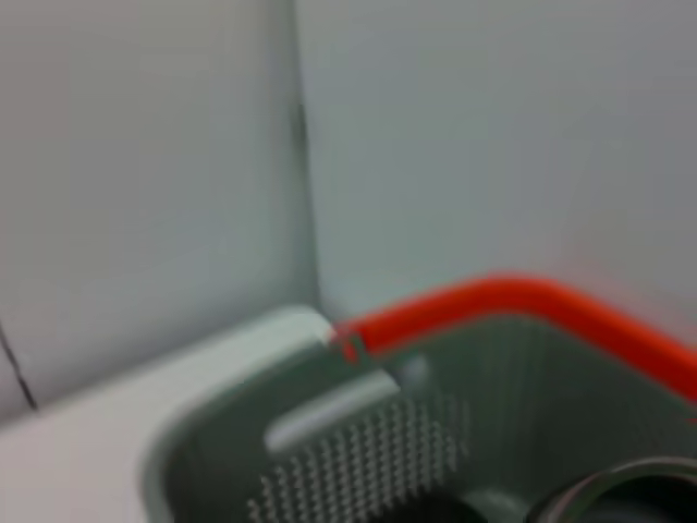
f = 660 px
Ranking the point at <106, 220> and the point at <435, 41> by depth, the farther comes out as the point at <106, 220>.
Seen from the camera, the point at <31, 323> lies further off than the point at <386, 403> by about 20.5 centimetres.
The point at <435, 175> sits 48.7 centimetres from the camera.
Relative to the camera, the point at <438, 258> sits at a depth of 51.8 centimetres.
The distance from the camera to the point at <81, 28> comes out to 51.1 centimetres.
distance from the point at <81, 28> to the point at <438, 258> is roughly 32.7 centimetres
